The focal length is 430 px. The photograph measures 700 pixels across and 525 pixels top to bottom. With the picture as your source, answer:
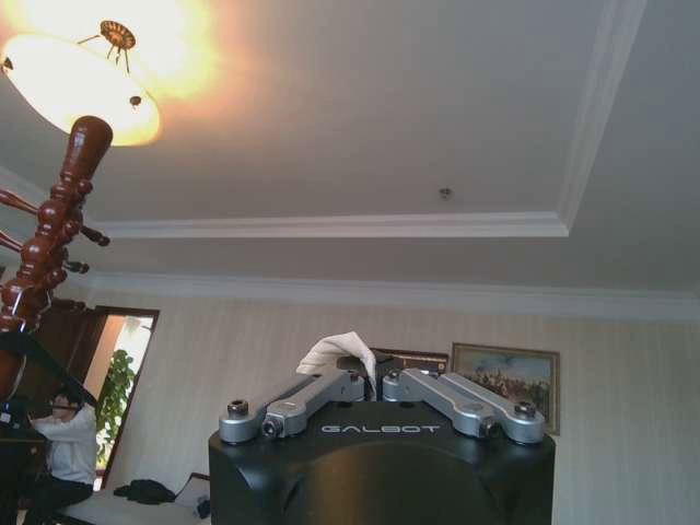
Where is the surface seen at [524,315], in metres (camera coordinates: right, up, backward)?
(1.480, -0.411, -3.507)

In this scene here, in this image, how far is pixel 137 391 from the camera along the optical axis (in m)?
4.408

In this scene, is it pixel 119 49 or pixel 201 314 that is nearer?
pixel 119 49

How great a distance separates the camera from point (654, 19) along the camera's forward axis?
1.331 m

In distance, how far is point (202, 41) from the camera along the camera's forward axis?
1827 millimetres

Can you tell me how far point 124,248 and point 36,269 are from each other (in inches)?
141.02

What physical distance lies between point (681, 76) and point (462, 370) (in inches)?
97.01

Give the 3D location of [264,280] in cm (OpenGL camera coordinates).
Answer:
(-82.8, -15.5, -443.9)

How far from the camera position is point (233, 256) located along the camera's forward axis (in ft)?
12.773

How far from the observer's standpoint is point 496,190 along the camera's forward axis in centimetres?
253.9

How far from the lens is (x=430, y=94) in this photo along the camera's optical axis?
6.267 feet

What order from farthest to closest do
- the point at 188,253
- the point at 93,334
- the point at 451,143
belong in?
the point at 93,334
the point at 188,253
the point at 451,143

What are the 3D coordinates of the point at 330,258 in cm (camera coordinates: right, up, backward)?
(-11.2, 5.8, -359.8)

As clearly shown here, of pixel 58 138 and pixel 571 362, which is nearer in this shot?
pixel 58 138

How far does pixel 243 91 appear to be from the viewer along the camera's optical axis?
6.810 ft

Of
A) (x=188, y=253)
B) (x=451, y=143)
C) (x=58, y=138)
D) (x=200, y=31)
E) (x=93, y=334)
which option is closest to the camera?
(x=200, y=31)

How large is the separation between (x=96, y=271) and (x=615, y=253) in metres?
5.280

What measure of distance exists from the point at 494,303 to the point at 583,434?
3.782 ft

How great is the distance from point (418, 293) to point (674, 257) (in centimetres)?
187.7

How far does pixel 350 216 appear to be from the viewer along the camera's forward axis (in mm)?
3115

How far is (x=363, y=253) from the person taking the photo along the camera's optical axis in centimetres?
339.3

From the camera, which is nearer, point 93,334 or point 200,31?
point 200,31

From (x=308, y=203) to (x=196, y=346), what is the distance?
7.367ft
